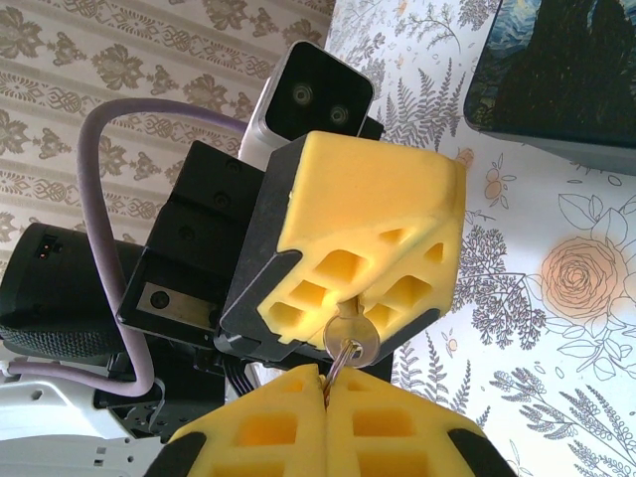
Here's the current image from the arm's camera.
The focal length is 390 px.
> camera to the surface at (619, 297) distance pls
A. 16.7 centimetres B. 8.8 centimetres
A.
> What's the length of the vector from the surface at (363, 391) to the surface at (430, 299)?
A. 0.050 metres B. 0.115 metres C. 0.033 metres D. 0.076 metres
C.
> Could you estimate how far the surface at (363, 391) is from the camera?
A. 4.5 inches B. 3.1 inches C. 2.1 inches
B.
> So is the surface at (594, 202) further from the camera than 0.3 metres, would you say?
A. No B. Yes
A.
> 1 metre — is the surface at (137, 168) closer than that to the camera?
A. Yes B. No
A.
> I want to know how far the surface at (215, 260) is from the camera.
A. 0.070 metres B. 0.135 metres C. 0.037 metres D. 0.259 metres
B.
